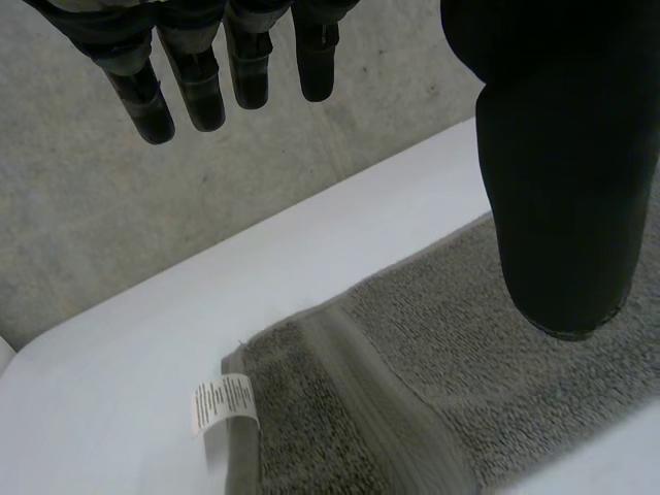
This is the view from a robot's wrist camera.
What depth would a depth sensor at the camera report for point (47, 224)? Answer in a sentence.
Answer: The estimated depth of point (47, 224) from the camera is 56 cm.
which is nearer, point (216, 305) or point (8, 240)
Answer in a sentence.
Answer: Comparing point (216, 305) with point (8, 240), the nearer to the camera is point (216, 305).
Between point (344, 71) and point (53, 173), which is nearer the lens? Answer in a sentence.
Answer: In the comparison between point (53, 173) and point (344, 71), the closer to the camera is point (53, 173).
